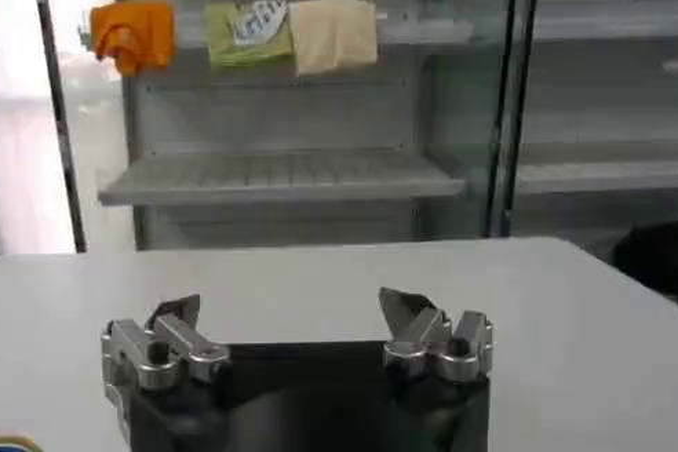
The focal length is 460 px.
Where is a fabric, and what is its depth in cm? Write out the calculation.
Position in the image: (334, 21)
Endpoints: (293, 39), (375, 29)
Span in the image = √((375 − 293)² + (39 − 29)²) = 83 px
Physical span ≈ 18.6 cm
Depth = focal length × physical span ÷ span in the image = 460 × 18.6 ÷ 83 = 103.1 cm
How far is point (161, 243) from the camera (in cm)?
152.7
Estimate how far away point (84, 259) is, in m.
0.56
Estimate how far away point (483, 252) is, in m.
0.56
